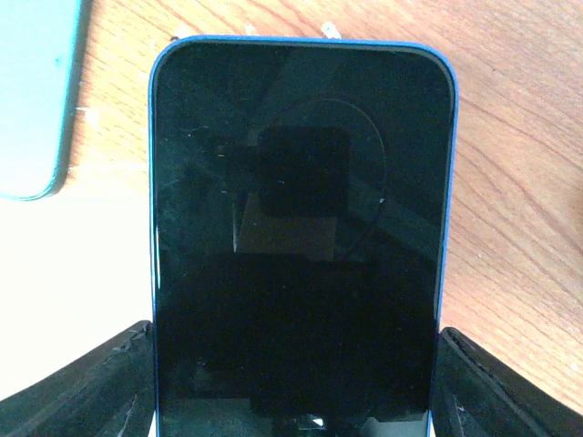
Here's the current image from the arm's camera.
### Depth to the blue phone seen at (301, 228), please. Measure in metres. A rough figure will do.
That's 0.08 m.

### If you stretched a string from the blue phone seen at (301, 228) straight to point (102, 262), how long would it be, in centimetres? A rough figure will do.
It's about 10 cm.

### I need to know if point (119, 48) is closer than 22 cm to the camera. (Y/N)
Y

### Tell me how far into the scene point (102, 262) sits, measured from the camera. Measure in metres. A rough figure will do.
Estimated at 0.14 m.

